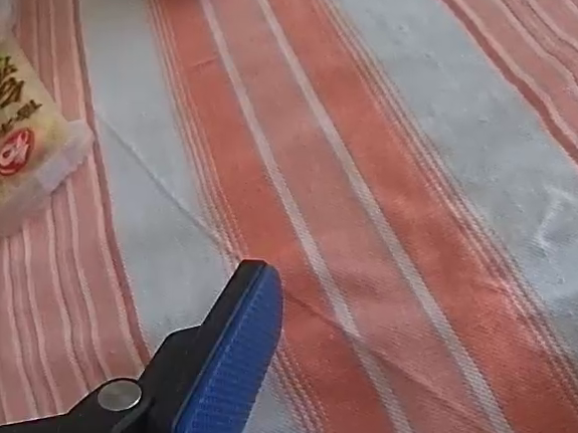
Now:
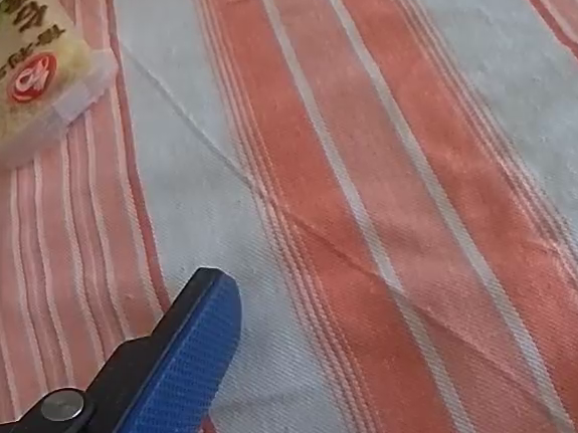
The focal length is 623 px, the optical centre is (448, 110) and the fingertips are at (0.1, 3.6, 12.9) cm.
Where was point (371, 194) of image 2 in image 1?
[328, 244]
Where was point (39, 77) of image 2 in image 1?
[20, 151]
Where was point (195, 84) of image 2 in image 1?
[164, 149]
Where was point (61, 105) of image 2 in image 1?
[43, 176]
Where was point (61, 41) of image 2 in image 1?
[38, 115]
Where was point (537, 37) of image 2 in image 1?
[484, 78]
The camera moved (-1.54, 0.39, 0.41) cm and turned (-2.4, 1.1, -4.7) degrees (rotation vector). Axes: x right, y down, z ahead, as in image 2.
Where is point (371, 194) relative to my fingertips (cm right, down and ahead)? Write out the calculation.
Match in image 1: (328, 244)
Lens distortion: small
Without the rotation = (328, 244) rotated by (2.4, -1.1, 4.7) degrees = (307, 207)
Shift in x = 307 - 371 = -64 px
Pixels from centre = 307 - 448 = -141 px
Depth = (focal length * move right - pixels from centre * move ahead) / shift = (623 * (-1.54) - (-141) * 0.41) / (-64) = (-959.42 - (-57.81)) / (-64) = -901.61 / (-64) = 14.1 cm
Right of the camera = (x - centre x) * depth / focal length = (371 - 448) * 14.1 / 623 = -1.7 cm
Down from the camera = (y - centre y) * depth / focal length = (194 - 110) * 14.1 / 623 = 1.9 cm
From the fingertips = (right, down, depth) - fingertips = (-1.7, 1.9, 14.1) - (0.1, 3.6, 12.9) = (-1.8, -1.7, 1.2) cm
Is that point where the fingertips would close? no
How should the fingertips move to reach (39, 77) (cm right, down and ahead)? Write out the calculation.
Match in image 1: (20, 151)
Lens distortion: too large to triangulate
Depth by eye ≈ 13.4 cm
Right of the camera ≈ -10.4 cm
Down from the camera ≈ -0.8 cm
From the fingertips = (right, down, depth) - fingertips = (-10.4, -0.8, 13.4) - (0.1, 3.6, 12.9) = (-10.5, -4.4, 0.5) cm
Is that point where the fingertips would close? no
